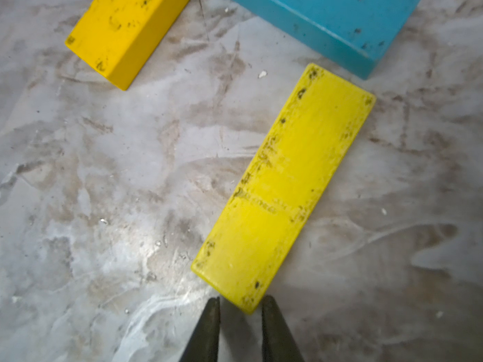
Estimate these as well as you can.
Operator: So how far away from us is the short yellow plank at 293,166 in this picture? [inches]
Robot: 3 in.
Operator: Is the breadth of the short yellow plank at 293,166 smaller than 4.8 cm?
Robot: Yes.
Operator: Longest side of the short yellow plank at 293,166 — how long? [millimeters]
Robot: 89 mm.
